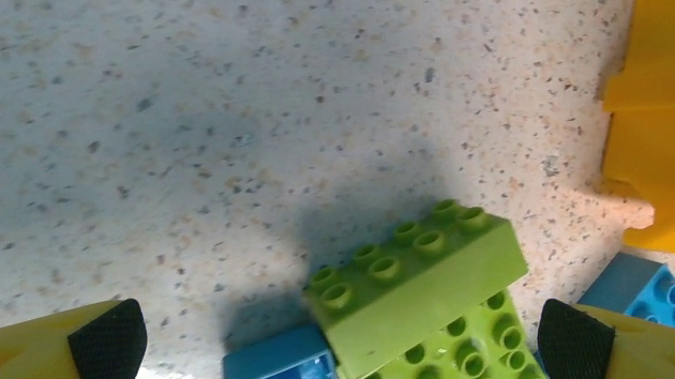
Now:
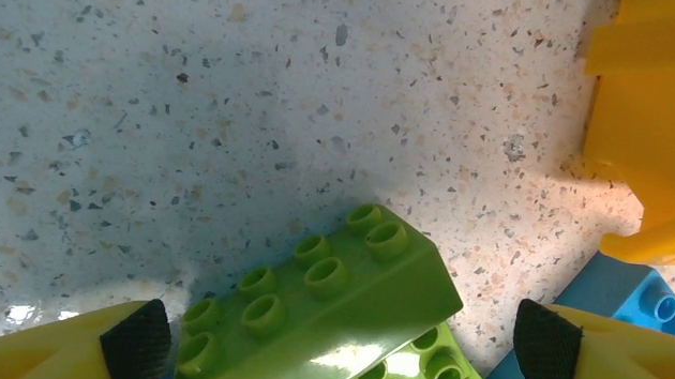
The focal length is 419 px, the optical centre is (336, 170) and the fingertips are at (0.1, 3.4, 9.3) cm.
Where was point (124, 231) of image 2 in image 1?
[269, 211]
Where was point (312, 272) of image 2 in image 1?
[419, 240]
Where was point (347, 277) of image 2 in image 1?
[445, 244]
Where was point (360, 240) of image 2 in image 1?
[445, 224]
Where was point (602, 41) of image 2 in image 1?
[615, 87]
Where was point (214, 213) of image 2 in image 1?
[333, 202]
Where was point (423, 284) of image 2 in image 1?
[500, 252]
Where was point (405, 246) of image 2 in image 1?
[487, 222]
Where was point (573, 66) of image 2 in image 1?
[592, 106]
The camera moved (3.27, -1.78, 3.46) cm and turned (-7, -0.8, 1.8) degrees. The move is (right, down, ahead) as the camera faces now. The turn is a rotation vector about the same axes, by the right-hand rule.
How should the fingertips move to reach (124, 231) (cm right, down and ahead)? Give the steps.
Same point in image 1: (269, 211)
Lens distortion: small
Without the rotation = (269, 211) rotated by (7, 0.8, -1.8) degrees = (276, 162)
Shift in x = 276 - 124 = 152 px
Pixels from centre = 276 - 336 = -60 px
Depth = (focal length * move right - pixels from centre * move ahead) / shift = (419 * 3.27 - (-60) * 3.46) / 152 = (1370.13 - (-207.6)) / 152 = 1577.73 / 152 = 10.4 cm
Right of the camera = (x - centre x) * depth / focal length = (124 - 336) * 10.4 / 419 = -5.3 cm
Down from the camera = (y - centre y) * depth / focal length = (231 - 170) * 10.4 / 419 = 1.5 cm
Offset = (right, down, depth) - fingertips = (-5.3, 1.5, 10.4) - (0.1, 3.4, 9.3) = (-5.4, -1.9, 1.1) cm
Between the fingers? no
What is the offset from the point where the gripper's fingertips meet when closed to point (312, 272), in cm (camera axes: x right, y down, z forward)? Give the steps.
Same point in image 1: (419, 240)
Lens distortion: small
Without the rotation = (419, 240) rotated by (7, 0.8, -1.8) degrees = (425, 186)
Shift in x = 425 - 312 = 113 px
Pixels from centre = 425 - 336 = 89 px
Depth = (focal length * move right - pixels from centre * move ahead) / shift = (419 * 3.27 - 89 * 3.46) / 113 = (1370.13 - 307.94) / 113 = 1062.19 / 113 = 9.4 cm
Right of the camera = (x - centre x) * depth / focal length = (312 - 336) * 9.4 / 419 = -0.5 cm
Down from the camera = (y - centre y) * depth / focal length = (272 - 170) * 9.4 / 419 = 2.3 cm
Offset = (right, down, depth) - fingertips = (-0.5, 2.3, 9.4) - (0.1, 3.4, 9.3) = (-0.6, -1.1, 0.1) cm
Between the fingers? maybe
